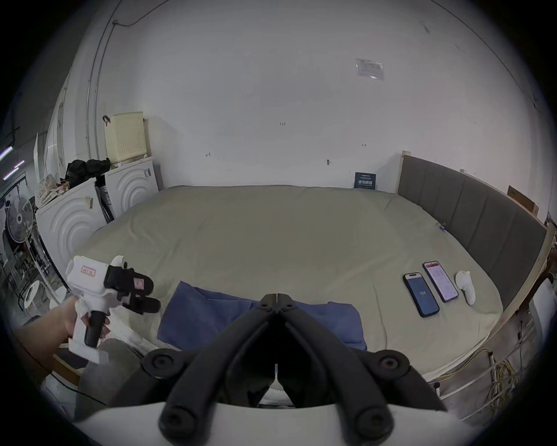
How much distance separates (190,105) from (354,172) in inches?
57.84

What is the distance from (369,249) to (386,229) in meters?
0.181

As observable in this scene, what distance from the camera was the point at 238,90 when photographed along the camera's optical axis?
3.152ft

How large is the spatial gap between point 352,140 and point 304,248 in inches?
38.22

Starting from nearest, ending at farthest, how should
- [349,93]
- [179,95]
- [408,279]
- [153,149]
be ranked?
[408,279], [349,93], [179,95], [153,149]

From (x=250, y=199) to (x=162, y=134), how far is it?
123.1 centimetres

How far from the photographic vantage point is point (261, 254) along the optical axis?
0.501 metres

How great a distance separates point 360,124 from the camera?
3.172 ft

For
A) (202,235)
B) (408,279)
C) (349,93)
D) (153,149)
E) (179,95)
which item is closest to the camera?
(408,279)

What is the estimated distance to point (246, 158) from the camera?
1.216m

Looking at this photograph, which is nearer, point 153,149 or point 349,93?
point 349,93

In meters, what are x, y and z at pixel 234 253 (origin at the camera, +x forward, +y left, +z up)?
(0.506, 0.139, -0.094)

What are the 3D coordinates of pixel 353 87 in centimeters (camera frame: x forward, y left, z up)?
(83.9, -53.9, 97.7)

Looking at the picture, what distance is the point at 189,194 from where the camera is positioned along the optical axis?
1.085 m

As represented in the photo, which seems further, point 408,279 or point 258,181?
point 258,181

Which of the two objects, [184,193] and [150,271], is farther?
[184,193]

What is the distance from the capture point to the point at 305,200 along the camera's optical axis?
897mm

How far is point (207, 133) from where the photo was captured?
1155 millimetres

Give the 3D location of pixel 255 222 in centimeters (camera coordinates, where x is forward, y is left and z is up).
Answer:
(68.2, 9.7, 0.5)

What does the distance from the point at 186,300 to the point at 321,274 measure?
1.140 feet

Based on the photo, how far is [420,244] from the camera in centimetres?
47.5

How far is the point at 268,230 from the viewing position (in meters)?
0.621

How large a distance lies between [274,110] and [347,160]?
65.9 centimetres
